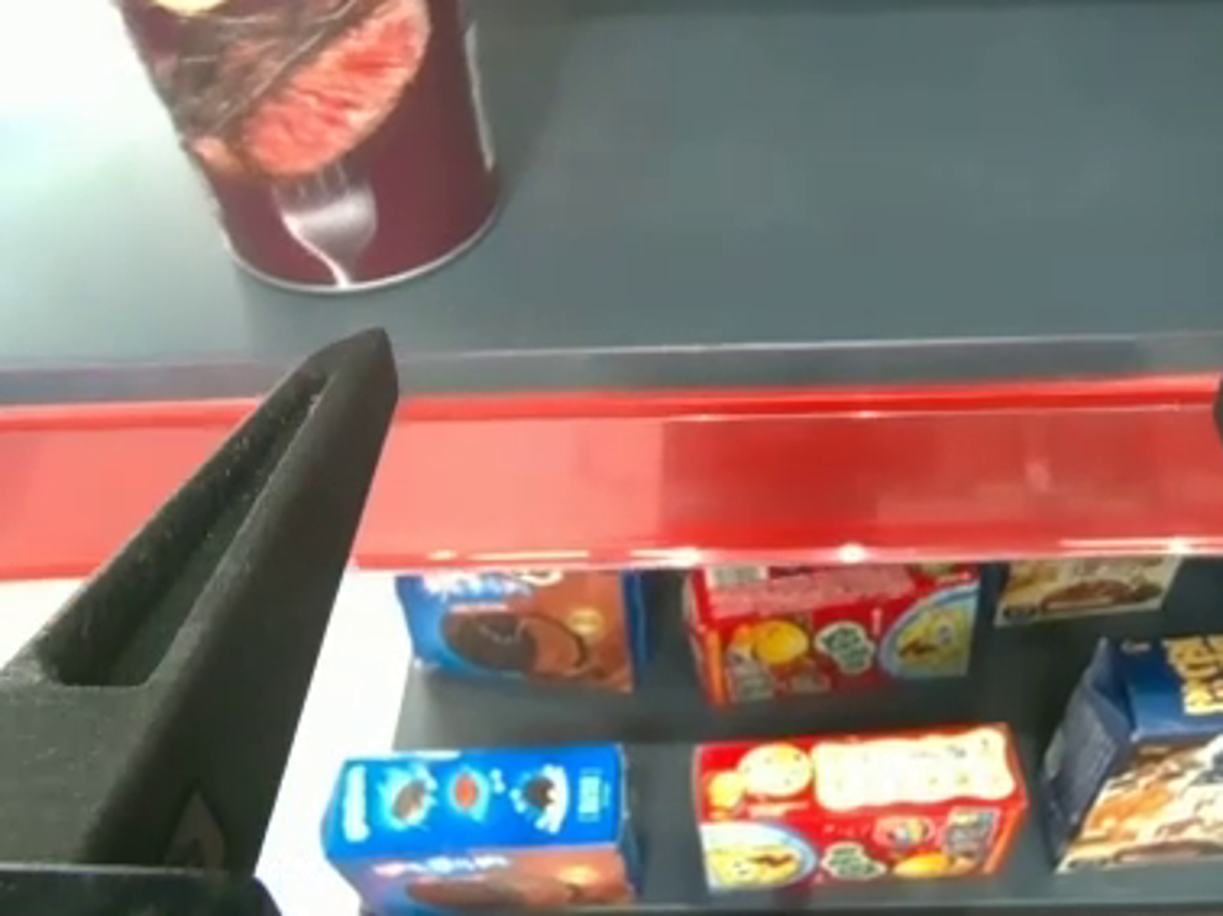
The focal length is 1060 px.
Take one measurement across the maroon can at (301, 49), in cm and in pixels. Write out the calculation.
Actual size ≈ 6.2 cm
Edges: (149, 74), (468, 22)
Apparent size = √((468 − 149)² + (74 − 22)²) = 323 px
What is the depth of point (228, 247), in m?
0.244
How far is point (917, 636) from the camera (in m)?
0.583
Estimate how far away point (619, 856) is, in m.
0.491
